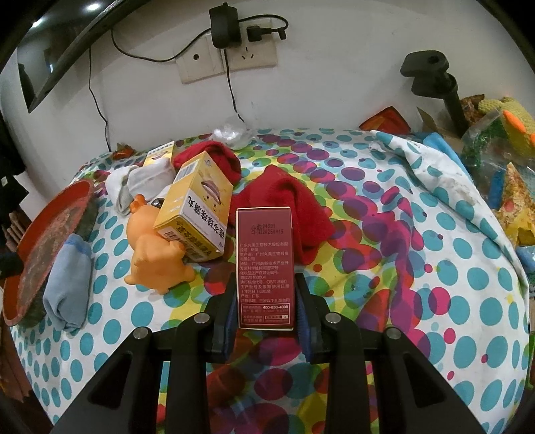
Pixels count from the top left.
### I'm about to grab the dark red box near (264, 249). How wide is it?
1.1 in

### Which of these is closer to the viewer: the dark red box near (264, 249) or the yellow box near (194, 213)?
The dark red box is nearer the lens.

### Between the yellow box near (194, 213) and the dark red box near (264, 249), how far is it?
Straight line: 2.6 in.

